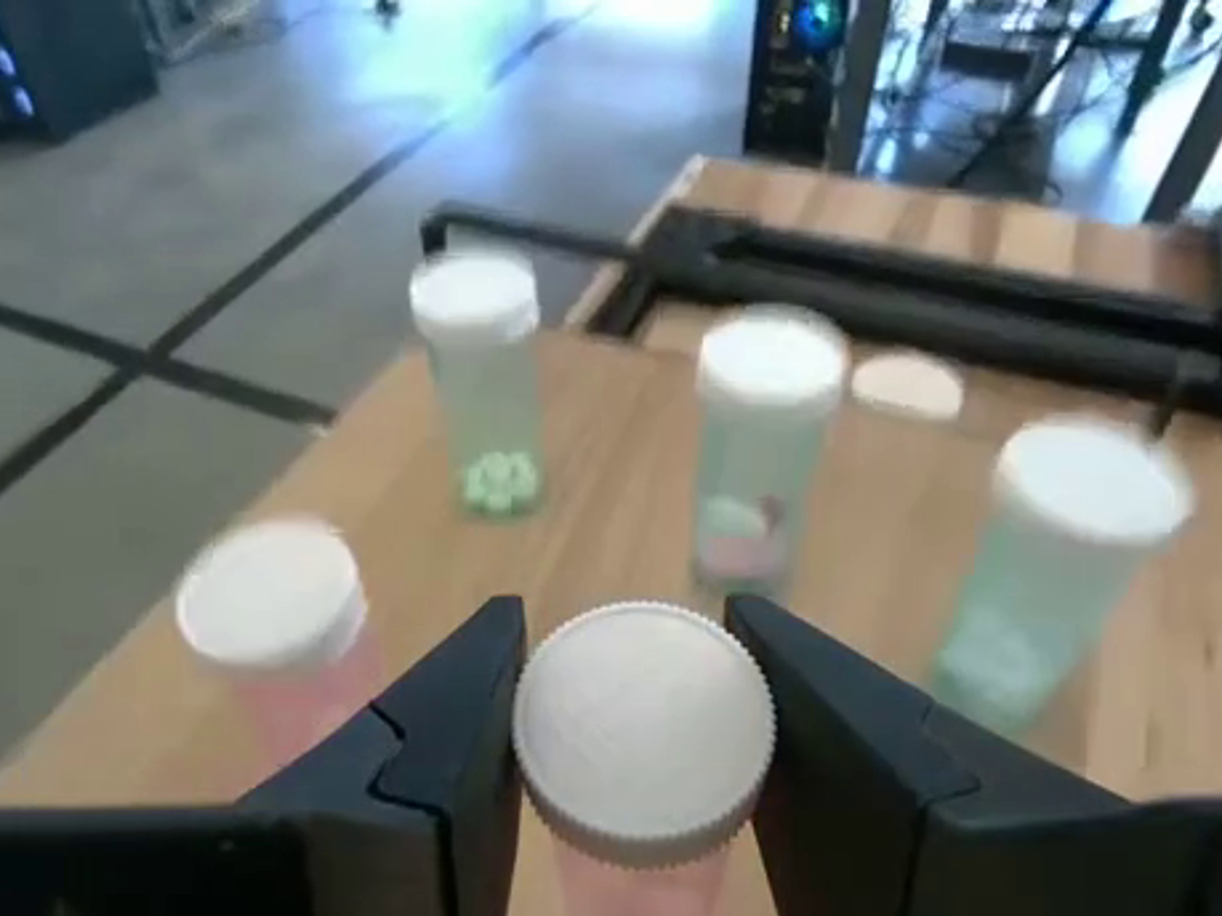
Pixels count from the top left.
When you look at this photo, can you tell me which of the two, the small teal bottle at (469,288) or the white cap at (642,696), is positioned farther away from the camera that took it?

small teal bottle

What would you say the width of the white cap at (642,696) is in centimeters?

2.5

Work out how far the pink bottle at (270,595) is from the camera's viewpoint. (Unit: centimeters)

12.6

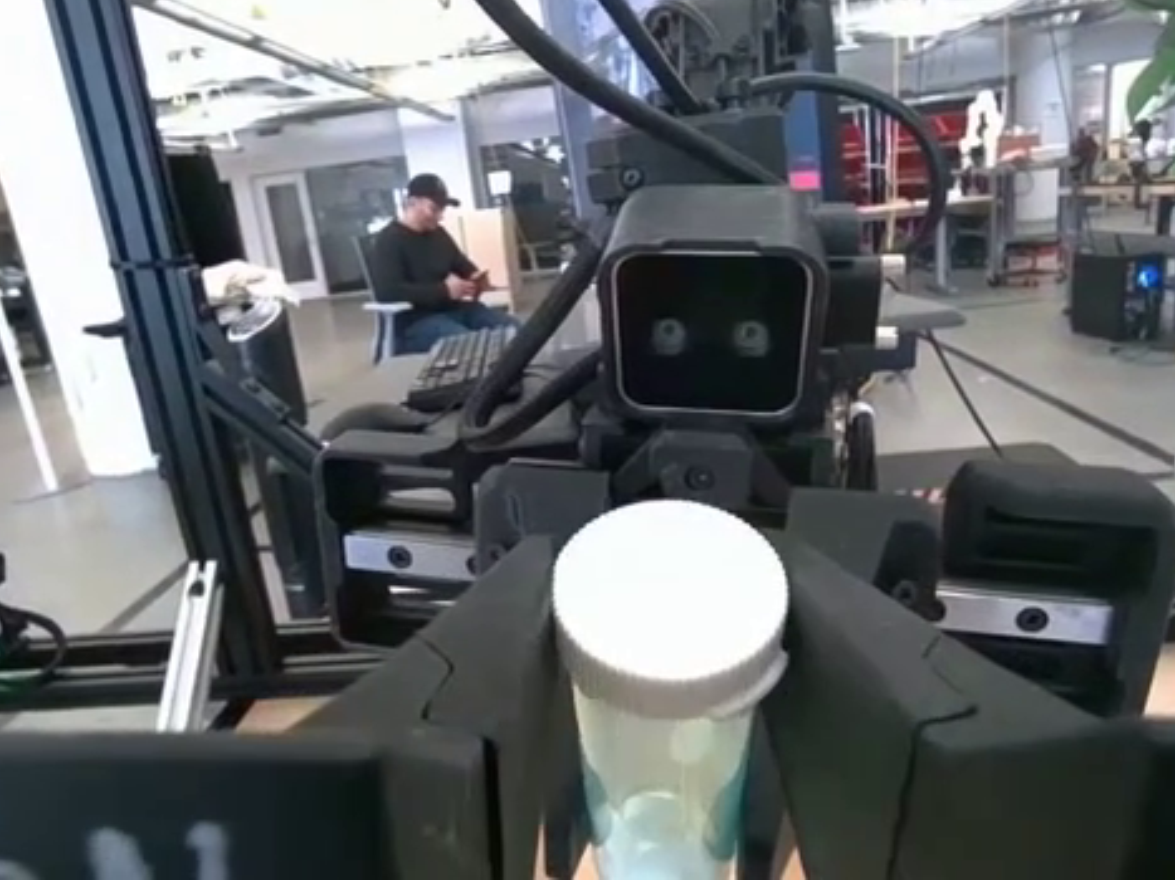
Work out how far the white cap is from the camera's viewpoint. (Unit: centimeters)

8.9

